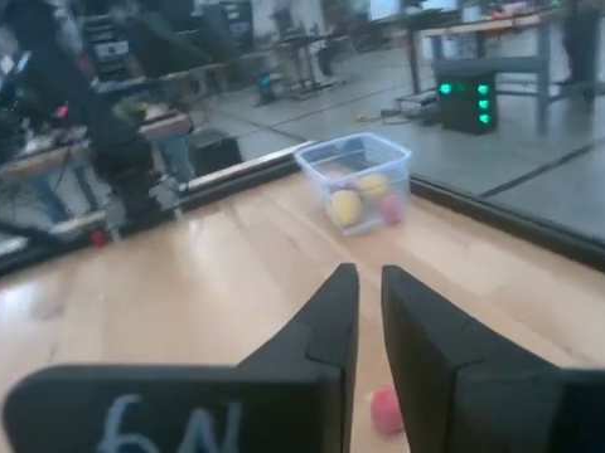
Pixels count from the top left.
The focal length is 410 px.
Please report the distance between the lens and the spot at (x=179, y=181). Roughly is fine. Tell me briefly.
It's roughly 78 cm from the lens.

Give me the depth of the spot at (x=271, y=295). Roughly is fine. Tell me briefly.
Around 46 cm.

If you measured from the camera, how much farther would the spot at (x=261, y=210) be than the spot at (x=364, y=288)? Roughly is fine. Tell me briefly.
The spot at (x=261, y=210) is farther by 27 cm.

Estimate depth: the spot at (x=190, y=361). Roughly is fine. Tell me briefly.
Maybe 39 cm.

